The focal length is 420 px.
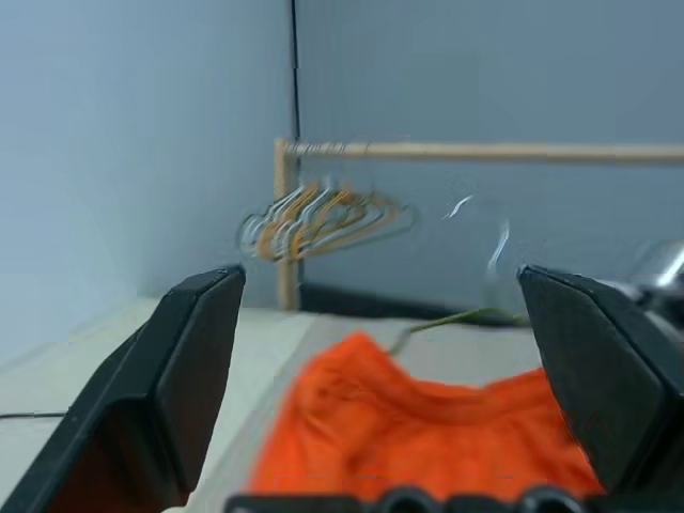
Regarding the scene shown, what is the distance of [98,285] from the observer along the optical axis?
75.1 cm

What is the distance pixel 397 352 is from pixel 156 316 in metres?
0.625

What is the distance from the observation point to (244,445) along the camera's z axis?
1.450 feet

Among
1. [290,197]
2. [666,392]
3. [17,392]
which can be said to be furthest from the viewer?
[290,197]

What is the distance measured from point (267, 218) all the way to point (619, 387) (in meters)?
0.671

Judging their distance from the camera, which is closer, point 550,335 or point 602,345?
point 602,345

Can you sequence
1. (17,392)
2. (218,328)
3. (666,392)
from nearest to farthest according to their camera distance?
(666,392)
(218,328)
(17,392)

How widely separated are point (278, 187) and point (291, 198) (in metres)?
0.046

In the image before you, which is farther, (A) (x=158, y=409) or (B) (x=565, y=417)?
(B) (x=565, y=417)

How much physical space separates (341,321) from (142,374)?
29.00 inches

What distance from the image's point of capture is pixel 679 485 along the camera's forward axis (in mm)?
61

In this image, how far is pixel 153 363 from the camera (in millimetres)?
64

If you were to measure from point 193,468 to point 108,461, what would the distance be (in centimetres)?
1.8

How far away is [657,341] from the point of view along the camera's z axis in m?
0.067

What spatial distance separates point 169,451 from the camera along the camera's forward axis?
0.067 m

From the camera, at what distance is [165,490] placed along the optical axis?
0.230 ft

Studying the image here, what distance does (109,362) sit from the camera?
0.067m

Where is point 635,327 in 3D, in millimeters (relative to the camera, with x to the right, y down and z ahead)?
(51, 12, 71)

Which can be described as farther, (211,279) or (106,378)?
(211,279)

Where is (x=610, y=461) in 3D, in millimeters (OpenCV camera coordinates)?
(48, 36, 73)

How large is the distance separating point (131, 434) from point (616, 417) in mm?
79

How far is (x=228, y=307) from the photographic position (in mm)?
93

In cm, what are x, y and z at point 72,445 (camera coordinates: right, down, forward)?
(-3.6, 2.5, 5.6)
